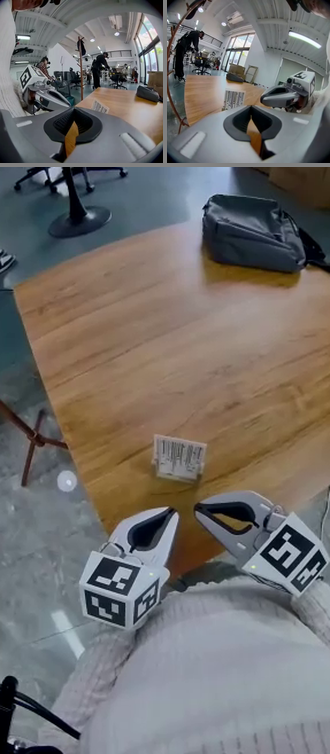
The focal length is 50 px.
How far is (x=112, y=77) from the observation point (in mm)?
2687

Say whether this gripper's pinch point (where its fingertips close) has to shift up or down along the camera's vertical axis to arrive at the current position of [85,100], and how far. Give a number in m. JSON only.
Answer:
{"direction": "down", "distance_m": 0.132}

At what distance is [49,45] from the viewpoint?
190.3 centimetres

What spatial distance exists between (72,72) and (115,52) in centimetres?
576.0

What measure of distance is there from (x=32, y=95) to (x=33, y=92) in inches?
0.59

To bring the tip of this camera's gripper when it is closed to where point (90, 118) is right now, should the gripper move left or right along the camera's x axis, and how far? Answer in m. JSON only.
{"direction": "right", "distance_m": 0.036}

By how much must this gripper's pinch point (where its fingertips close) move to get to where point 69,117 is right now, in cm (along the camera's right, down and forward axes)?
(0.2, 1.5, -2.5)

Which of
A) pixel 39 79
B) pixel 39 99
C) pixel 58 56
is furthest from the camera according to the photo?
pixel 58 56

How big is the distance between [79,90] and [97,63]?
4.774ft

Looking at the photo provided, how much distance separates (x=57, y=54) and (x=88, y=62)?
3906mm

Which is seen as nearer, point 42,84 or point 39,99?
point 39,99

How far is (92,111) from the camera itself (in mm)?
80

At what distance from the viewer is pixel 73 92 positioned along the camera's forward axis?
2.093m

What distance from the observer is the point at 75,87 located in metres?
2.765

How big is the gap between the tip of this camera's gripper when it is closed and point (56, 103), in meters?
0.042

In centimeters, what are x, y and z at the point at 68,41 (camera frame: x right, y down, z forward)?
(-107.0, -361.0, 349.7)

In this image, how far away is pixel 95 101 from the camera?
209 mm

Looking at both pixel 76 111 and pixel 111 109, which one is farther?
pixel 111 109

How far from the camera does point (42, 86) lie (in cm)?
12.8

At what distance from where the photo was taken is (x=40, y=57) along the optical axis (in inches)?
114.72

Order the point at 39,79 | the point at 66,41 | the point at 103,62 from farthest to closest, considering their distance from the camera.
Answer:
the point at 66,41 → the point at 103,62 → the point at 39,79

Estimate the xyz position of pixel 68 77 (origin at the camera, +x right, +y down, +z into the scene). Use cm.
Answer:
(-90.7, -28.4, 330.8)

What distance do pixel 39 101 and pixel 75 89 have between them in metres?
2.430

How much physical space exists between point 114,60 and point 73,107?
6.633 meters

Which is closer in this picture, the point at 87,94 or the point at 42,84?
the point at 42,84

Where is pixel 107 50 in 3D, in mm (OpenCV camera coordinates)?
(3099, -3608, 4898)

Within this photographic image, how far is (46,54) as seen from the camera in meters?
2.051
